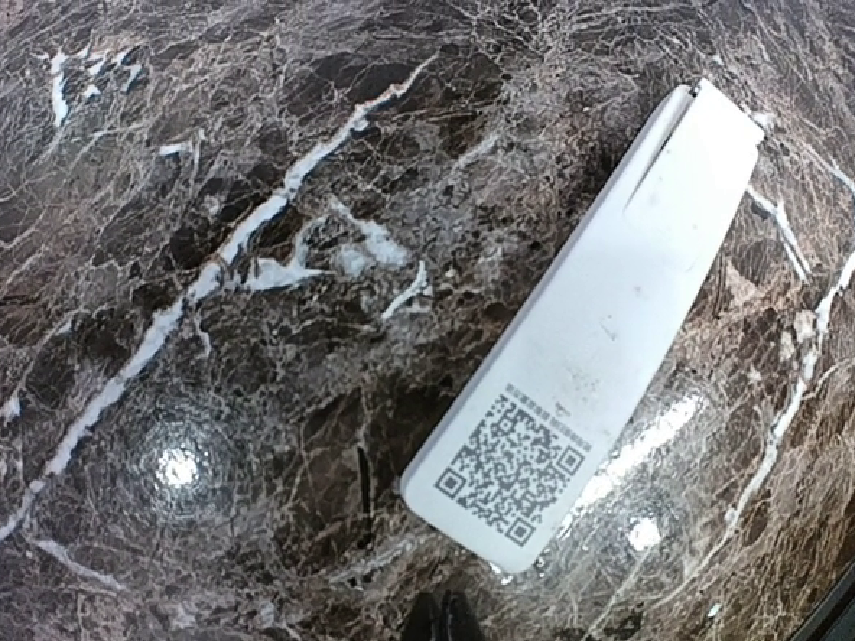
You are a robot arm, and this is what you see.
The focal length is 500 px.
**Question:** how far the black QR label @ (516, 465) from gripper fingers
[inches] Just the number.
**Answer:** 1.4

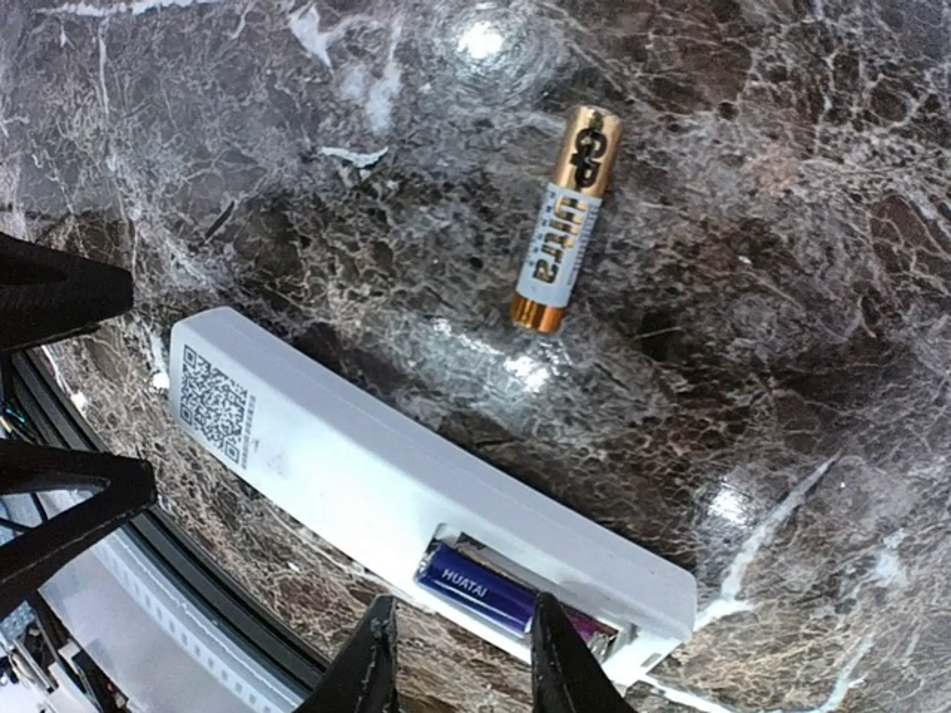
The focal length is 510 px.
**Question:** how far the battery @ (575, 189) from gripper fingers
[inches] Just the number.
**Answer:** 3.3

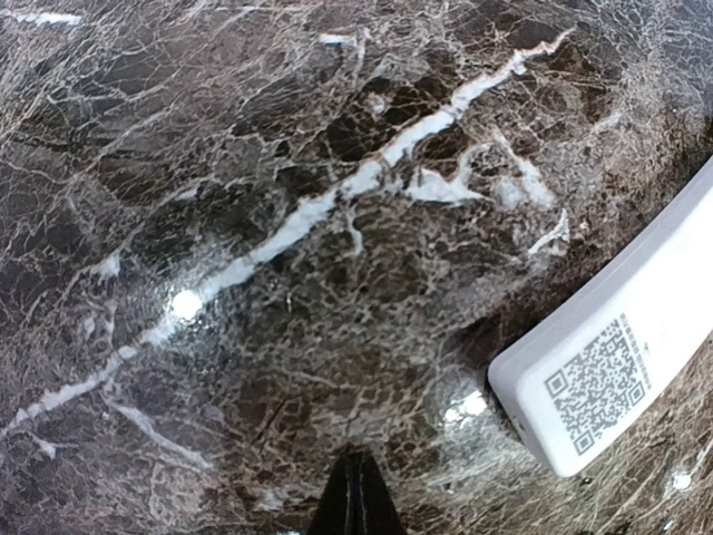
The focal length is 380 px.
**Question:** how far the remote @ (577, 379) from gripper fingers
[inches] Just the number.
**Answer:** 2.4

